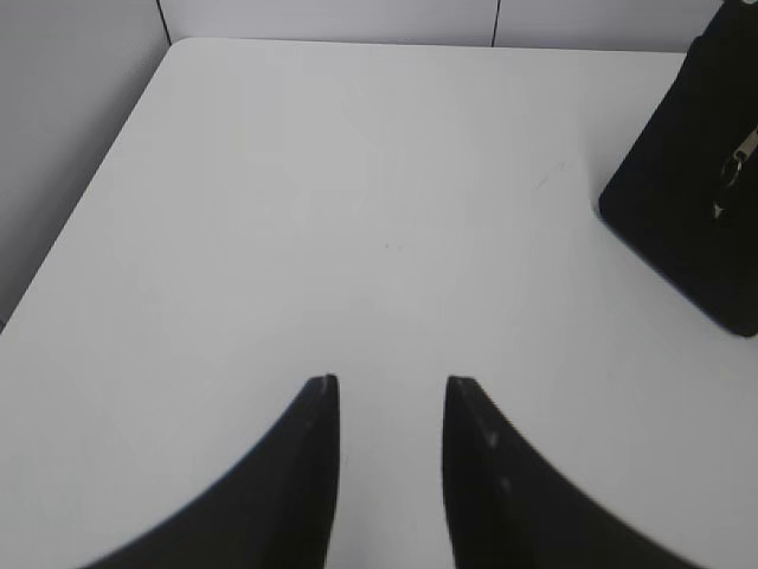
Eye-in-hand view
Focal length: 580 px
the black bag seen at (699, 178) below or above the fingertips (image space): above
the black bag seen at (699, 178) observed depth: 40.3 centimetres
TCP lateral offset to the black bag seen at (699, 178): 21.5 centimetres to the right
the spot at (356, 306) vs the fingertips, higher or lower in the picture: higher
